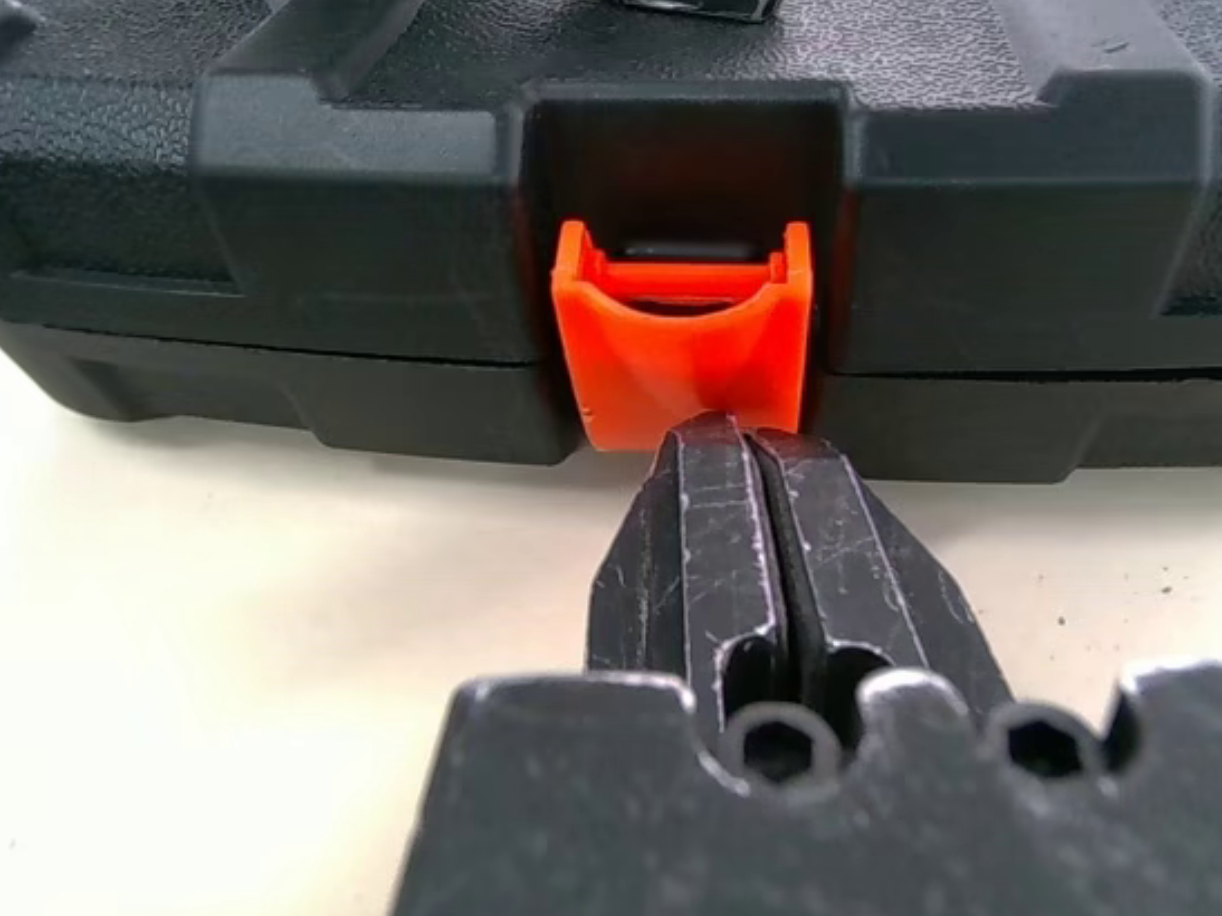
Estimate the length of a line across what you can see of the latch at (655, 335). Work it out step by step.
True size ≈ 2.7 cm
Opposite edges: (559, 334), (809, 337)
Apparent size = √((809 - 559)² + (337 - 334)²) = 250 px
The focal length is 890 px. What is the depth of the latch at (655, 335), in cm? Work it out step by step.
Depth = focal length · true size / apparent size = 890 · 2.7 / 250 = 9.6 cm
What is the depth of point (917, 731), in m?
0.05
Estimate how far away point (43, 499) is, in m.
0.14
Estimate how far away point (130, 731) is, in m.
0.12
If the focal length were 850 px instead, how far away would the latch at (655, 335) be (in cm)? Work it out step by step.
Depth = focal length · true size / apparent size = 850 · 2.7 / 250 = 9.2 cm
